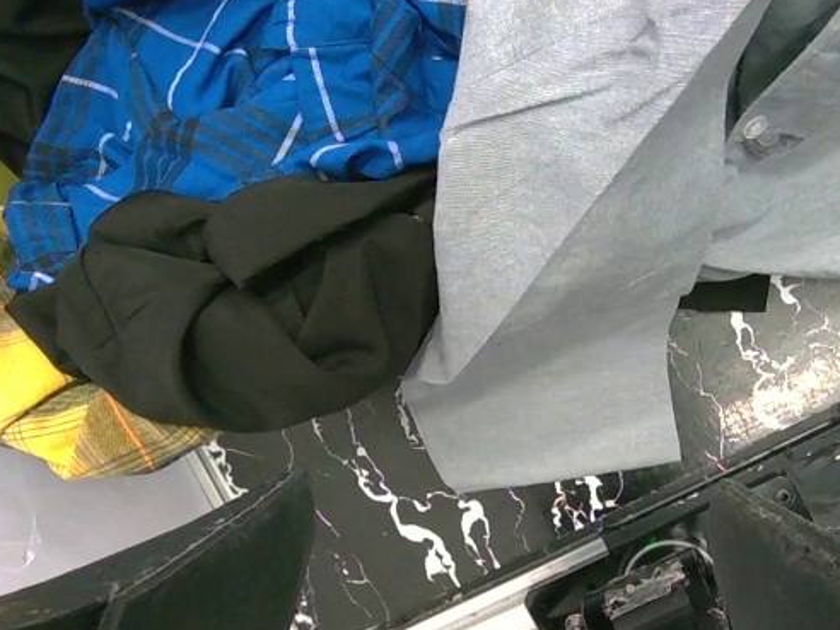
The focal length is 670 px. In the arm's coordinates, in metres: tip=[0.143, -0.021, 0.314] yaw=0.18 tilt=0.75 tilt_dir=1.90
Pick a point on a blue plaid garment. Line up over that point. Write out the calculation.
Blue plaid garment: pixel (238, 94)
Going straight down, the gripper lands at: (577, 378)
Offset right in the picture ≈ -0.181 m
Offset up in the picture ≈ 0.159 m
Picture right, in the arm's axes = (cos(yaw), sin(yaw)) = (cos(0.18), sin(0.18)) = (0.984, 0.179)
Picture up, in the arm's axes = (-sin(yaw), cos(yaw)) = (-0.179, 0.984)
Move = offset right × picture right + offset up × picture up = -0.181 × (0.984, 0.179) + 0.159 × (-0.179, 0.984) = (-0.207, 0.124) m
New position = tip + move = (0.143, -0.021) + (-0.207, 0.124) = (-0.064, 0.103) m
Length of the move = √((-0.207)² + 0.124²) = 0.241 m
Lined up before moving (within 0.02 m)? 0.241 ≥ 0.02, so no
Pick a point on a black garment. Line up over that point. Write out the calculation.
Black garment: pixel (256, 301)
Going straight down, the gripper lands at: (577, 378)
Offset right in the picture ≈ -0.124 m
Offset up in the picture ≈ 0.045 m
Picture right, in the arm's axes = (cos(yaw), sin(yaw)) = (cos(0.18), sin(0.18)) = (0.984, 0.179)
Picture up, in the arm's axes = (-sin(yaw), cos(yaw)) = (-0.179, 0.984)
Move = offset right × picture right + offset up × picture up = -0.124 × (0.984, 0.179) + 0.045 × (-0.179, 0.984) = (-0.130, 0.022) m
New position = tip + move = (0.143, -0.021) + (-0.130, 0.022) = (0.013, 0.001) m
Length of the move = √((-0.130)² + 0.022²) = 0.132 m
Lined up before moving (within 0.02 m)? 0.132 ≥ 0.02, so no
